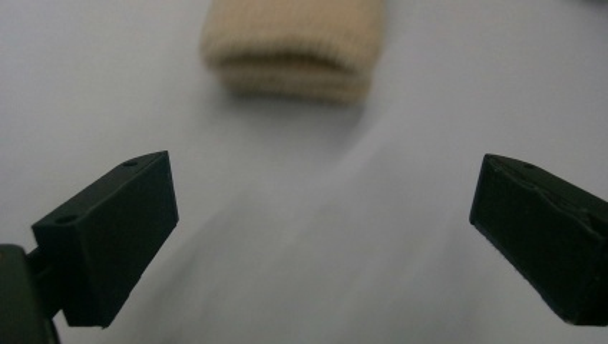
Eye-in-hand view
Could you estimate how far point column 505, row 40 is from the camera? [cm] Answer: about 18 centimetres
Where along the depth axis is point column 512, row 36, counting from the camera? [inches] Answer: about 7 inches
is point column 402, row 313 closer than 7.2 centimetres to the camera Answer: no
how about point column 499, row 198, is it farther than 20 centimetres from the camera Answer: no
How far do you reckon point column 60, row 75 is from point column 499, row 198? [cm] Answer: about 18 centimetres
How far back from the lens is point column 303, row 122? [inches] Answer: about 6 inches
